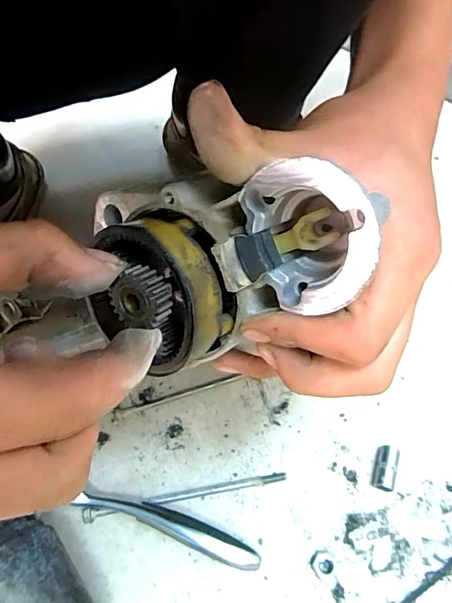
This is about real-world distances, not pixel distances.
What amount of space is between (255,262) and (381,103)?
0.080 metres

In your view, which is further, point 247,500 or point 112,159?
point 112,159

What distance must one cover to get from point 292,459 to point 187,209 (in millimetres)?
193

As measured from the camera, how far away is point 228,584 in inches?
10.10

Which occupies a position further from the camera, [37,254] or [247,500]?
[247,500]

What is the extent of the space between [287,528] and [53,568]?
0.131 meters

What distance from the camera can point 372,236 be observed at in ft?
0.436

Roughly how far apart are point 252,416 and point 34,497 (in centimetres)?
20.6

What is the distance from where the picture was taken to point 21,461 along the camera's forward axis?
115 millimetres

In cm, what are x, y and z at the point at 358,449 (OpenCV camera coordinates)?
(8.6, 9.5, 29.1)

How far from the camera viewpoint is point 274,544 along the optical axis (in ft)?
0.872

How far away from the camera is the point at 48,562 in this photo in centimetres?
23.0

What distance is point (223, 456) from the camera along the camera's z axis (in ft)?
0.967

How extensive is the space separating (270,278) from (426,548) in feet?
0.680

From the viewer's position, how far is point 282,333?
157 mm

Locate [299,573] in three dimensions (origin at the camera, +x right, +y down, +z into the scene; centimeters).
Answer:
(4.2, 15.5, 25.7)

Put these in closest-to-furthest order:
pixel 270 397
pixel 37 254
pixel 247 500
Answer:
pixel 37 254 → pixel 247 500 → pixel 270 397

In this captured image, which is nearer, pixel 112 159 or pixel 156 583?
pixel 156 583

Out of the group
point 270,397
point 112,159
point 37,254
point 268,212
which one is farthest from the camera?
point 112,159

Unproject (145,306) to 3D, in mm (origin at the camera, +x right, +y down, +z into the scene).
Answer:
(-26, 2, 144)

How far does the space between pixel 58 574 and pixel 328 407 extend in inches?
7.31

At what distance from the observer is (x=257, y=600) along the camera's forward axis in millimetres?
252

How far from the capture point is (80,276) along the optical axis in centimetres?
13.6
